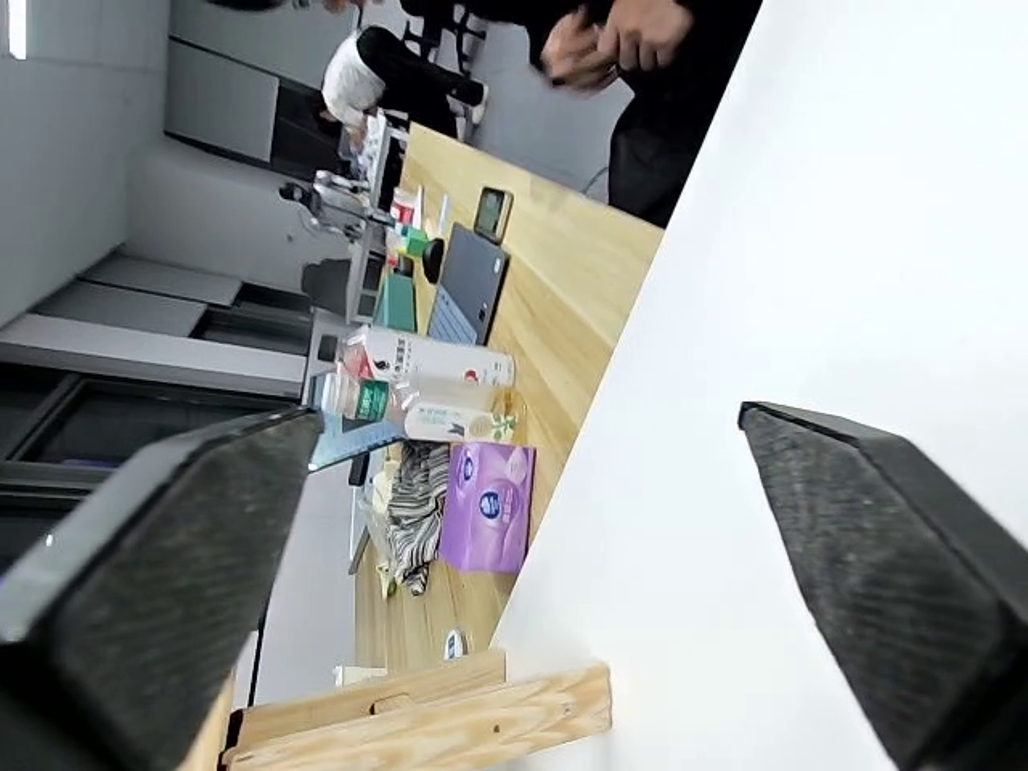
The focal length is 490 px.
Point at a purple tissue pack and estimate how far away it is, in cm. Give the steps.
Pixel: (484, 537)
Edges: (480, 570), (493, 443)
Size in the image = √((493 - 480)² + (570 - 443)²) = 128 px
Real size ≈ 12.3 cm
Depth = focal length × real size / size in the image = 490 × 12.3 / 128 = 47.1 cm
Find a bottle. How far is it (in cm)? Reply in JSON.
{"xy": [452, 416], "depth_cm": 52.9}
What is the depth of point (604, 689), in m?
0.30
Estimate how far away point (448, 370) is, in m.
0.56
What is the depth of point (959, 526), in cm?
5.4
